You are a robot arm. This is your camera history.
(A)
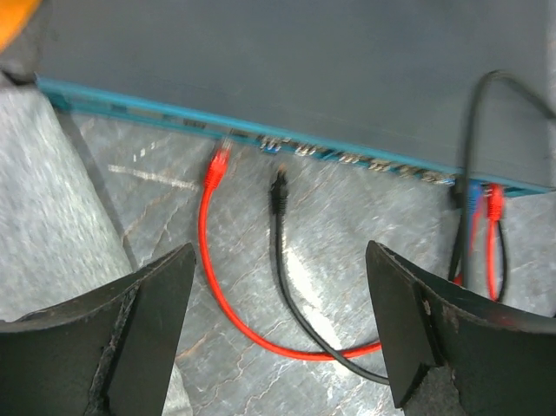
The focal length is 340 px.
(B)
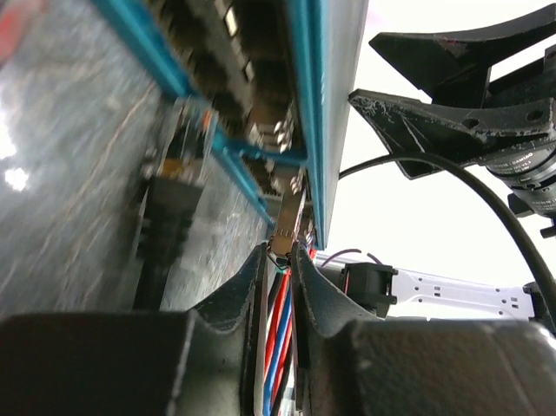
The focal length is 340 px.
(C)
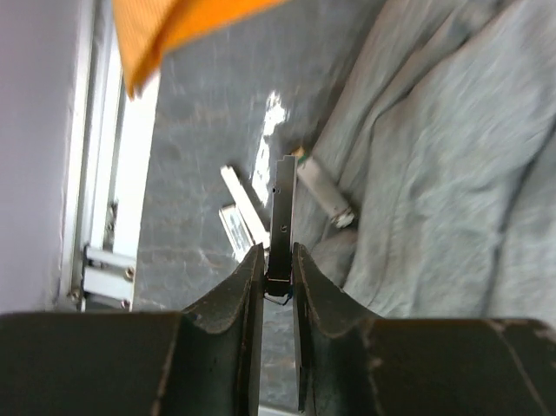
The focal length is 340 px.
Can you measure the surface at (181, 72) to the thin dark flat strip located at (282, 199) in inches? roughly 4.5 inches
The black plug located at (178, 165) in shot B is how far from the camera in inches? roughly 3.4 inches
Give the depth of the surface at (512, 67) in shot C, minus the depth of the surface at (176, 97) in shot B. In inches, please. 2.5 inches
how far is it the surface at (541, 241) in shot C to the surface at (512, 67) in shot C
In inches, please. roughly 3.7 inches
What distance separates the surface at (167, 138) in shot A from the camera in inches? roughly 10.4 inches
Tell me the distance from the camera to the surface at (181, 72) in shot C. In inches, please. roughly 7.9 inches
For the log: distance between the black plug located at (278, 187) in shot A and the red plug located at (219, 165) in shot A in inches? roughly 2.0 inches
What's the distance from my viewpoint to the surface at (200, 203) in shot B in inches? roughly 4.9 inches
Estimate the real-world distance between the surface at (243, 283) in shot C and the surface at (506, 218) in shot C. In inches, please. roughly 6.3 inches
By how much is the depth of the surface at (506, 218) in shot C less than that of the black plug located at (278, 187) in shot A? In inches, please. 3.8 inches
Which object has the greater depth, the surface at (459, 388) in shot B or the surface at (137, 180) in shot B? the surface at (137, 180) in shot B
